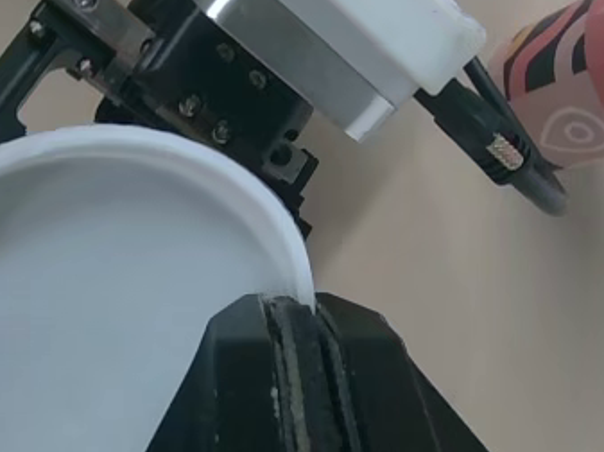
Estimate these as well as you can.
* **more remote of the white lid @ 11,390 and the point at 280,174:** The point at 280,174
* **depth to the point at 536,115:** 30.2cm
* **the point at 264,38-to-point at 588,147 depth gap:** 17.1cm
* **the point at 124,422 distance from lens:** 9.6cm
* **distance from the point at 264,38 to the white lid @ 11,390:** 7.2cm
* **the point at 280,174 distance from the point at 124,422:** 8.6cm
